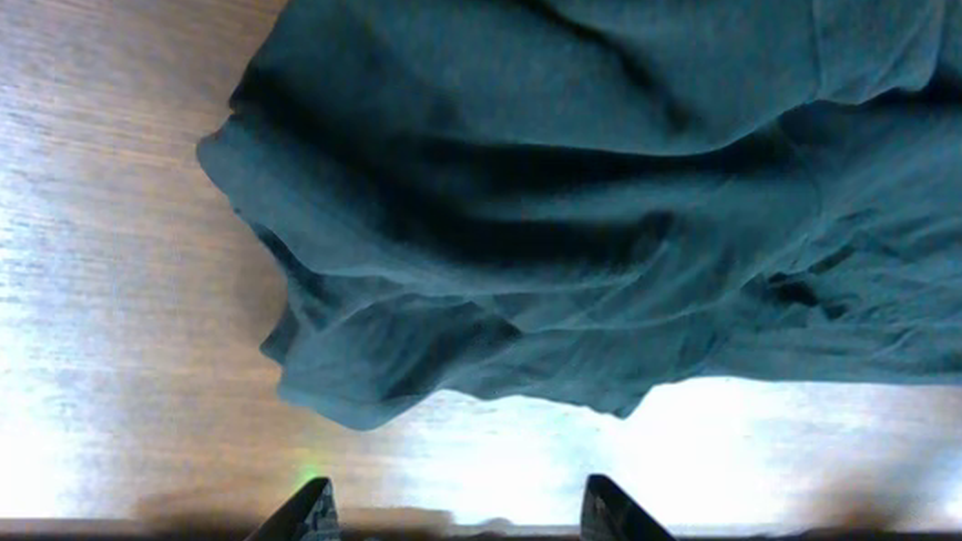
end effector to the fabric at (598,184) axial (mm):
126
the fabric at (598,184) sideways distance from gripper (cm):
right by 4.6
